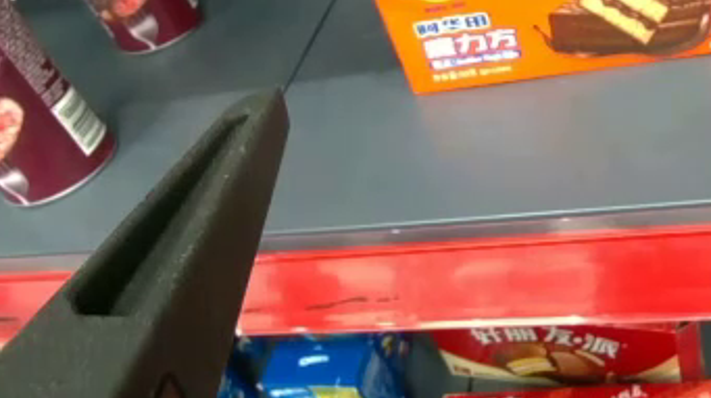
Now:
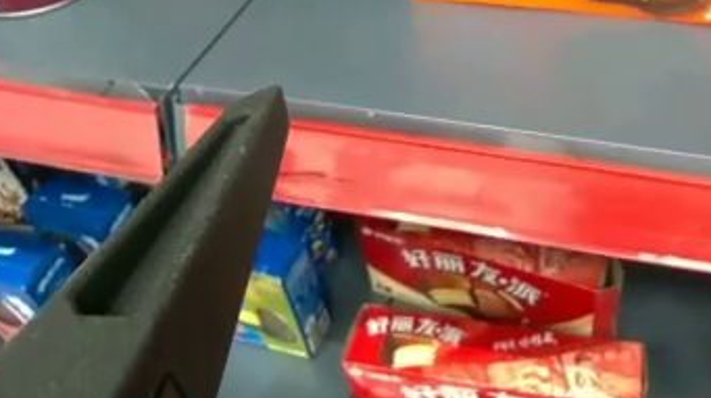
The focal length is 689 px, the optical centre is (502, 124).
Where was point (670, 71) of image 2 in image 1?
[688, 112]
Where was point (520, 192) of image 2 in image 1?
[562, 276]
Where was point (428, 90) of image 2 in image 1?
[449, 189]
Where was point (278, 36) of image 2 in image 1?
[294, 165]
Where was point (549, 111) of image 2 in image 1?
[573, 184]
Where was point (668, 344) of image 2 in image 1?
out of view
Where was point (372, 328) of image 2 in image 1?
out of view
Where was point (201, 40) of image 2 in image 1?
hidden
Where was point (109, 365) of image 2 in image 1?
on the gripper
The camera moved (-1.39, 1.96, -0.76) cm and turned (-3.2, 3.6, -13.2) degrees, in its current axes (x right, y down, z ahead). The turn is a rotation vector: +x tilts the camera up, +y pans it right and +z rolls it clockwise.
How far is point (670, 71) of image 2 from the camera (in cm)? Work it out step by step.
In image 1: (688, 112)
Lens distortion: small
Corrected for the turn = (688, 112) rotated by (3.2, -3.6, 13.2) degrees = (645, 112)
Disparity in y = 112 - 71 = 41 px
Pixels from centre = 112 - 124 = -12 px
Depth = (focal length * move down - pixels from centre * move ahead) / disparity = (689 * 1.96 - (-12) * (-0.76)) / 41 = (1350.44 - 9.12) / 41 = 1341.32 / 41 = 32.7 cm
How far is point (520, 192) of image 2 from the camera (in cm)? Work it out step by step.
In image 1: (562, 276)
Lens distortion: small
Corrected for the turn = (562, 276) rotated by (3.2, -3.6, 13.2) degrees = (487, 241)
Disparity in y = 241 - 192 = 49 px
Pixels from centre = 241 - 124 = 117 px
Depth = (focal length * move down - pixels from centre * move ahead) / disparity = (689 * 1.96 - 117 * (-0.76)) / 49 = (1350.44 - (-88.92)) / 49 = 1439.36 / 49 = 29.4 cm
